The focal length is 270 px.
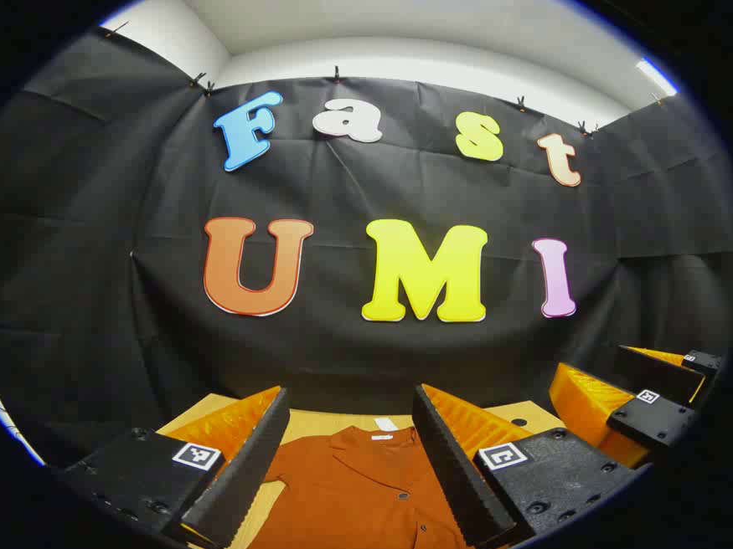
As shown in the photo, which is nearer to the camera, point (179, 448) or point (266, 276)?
point (179, 448)

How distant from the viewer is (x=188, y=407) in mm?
647

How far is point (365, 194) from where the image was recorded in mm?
731

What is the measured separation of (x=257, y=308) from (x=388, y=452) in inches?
21.13

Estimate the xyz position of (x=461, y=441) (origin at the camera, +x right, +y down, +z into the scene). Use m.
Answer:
(0.039, 0.075, 0.082)

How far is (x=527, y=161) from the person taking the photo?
2.542ft

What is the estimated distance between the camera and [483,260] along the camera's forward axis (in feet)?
2.37

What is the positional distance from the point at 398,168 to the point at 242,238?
0.51 metres

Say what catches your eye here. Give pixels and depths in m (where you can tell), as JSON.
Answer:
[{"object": "garment", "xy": [359, 500]}, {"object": "pale wooden table", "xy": [317, 424], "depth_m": 0.639}]

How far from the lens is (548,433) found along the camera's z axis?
6.6 centimetres

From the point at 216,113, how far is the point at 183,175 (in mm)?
339

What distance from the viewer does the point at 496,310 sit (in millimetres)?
709

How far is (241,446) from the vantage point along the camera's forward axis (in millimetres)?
73

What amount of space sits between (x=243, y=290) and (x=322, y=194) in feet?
1.24

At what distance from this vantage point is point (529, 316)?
710 millimetres

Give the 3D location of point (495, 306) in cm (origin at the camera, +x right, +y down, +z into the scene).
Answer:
(37.5, 10.4, 71.0)

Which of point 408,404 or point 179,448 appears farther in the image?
point 408,404

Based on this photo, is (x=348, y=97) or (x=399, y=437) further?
(x=348, y=97)
